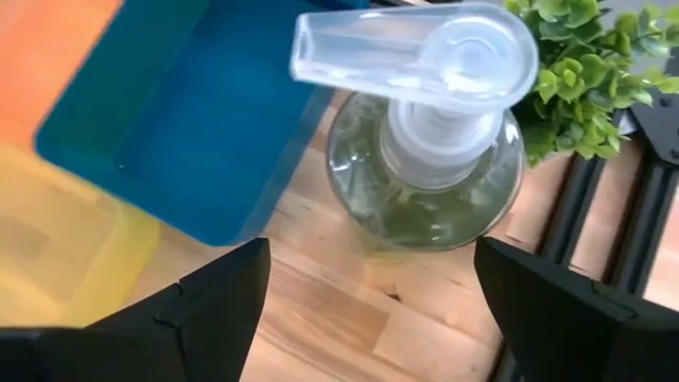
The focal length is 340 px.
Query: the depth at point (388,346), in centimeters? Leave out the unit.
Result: 27.6
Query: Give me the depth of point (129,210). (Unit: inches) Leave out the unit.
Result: 11.7
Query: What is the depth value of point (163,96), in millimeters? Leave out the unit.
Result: 331
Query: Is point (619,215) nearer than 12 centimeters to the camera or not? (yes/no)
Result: No.
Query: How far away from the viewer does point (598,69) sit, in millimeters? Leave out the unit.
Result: 169
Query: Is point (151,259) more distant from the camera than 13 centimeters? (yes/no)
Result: Yes.
